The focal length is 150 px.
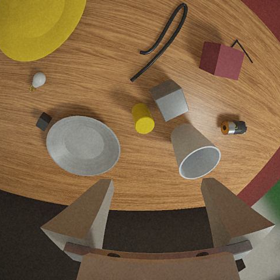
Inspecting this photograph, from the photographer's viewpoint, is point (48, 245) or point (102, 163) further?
point (48, 245)

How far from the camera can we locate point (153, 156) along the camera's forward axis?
0.35 metres

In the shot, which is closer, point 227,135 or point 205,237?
point 227,135

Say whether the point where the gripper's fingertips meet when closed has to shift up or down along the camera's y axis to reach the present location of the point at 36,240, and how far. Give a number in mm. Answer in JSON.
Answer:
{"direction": "down", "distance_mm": 310}

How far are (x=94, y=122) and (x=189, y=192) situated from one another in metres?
0.40

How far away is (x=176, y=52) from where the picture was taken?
0.21 metres

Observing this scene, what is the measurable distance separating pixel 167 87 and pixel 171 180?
282mm

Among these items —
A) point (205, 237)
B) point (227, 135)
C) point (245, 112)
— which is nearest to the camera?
point (245, 112)

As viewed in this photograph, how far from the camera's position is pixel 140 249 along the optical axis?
463 mm

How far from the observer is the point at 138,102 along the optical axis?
0.26 m

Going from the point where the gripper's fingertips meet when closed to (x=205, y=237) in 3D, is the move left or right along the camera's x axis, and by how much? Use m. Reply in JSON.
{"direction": "right", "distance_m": 0.282}

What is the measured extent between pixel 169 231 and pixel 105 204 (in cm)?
60.7

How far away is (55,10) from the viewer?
5.58 inches

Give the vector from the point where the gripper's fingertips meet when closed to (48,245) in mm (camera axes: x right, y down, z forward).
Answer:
(-336, 324, 266)

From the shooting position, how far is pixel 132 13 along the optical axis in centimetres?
16.9

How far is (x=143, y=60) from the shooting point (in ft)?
0.71

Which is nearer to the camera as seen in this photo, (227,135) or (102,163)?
(102,163)

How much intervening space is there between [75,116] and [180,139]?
0.618 feet

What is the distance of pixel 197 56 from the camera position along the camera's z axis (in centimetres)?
22.0

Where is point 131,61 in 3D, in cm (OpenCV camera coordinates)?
(-1.7, -12.4, 21.6)

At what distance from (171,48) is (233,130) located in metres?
0.22

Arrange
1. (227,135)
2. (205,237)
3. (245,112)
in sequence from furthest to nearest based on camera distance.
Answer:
(205,237), (227,135), (245,112)

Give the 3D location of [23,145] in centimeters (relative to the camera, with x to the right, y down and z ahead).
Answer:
(-26.7, 1.1, 27.6)

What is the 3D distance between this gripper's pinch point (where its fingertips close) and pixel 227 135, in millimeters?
327

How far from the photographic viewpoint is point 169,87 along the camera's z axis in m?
0.22

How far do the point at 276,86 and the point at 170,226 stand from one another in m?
0.65

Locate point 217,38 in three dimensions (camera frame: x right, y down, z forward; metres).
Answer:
(0.131, -0.181, 0.198)
